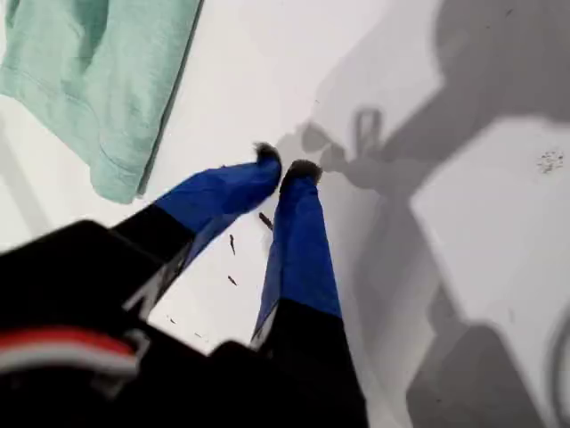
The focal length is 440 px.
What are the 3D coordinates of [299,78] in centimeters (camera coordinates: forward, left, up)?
(19.3, -0.8, 6.0)

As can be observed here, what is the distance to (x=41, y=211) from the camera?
35.4 cm

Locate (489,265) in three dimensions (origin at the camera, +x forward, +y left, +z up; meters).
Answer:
(0.162, -0.076, -0.019)

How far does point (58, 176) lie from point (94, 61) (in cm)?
11.5

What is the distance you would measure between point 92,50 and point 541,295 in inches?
10.06

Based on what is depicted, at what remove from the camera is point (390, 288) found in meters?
0.186

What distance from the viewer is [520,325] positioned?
15.9 cm

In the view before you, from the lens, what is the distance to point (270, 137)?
0.681 ft

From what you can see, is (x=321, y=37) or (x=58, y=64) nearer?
(x=321, y=37)

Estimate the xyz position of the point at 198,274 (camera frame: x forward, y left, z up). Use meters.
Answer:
(0.256, 0.049, -0.035)

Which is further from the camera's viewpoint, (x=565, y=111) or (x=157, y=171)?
(x=157, y=171)

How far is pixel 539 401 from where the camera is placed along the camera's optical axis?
159mm

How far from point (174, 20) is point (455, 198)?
15.4 centimetres

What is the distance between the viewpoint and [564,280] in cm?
14.9

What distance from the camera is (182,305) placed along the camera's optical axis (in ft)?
0.884

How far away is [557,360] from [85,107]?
27.2 cm

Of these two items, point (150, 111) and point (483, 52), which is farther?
point (150, 111)

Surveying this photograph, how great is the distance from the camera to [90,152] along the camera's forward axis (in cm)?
27.8

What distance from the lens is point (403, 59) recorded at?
6.56 inches

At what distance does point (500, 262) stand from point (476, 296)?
0.053ft

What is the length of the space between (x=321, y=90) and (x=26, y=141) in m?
0.273
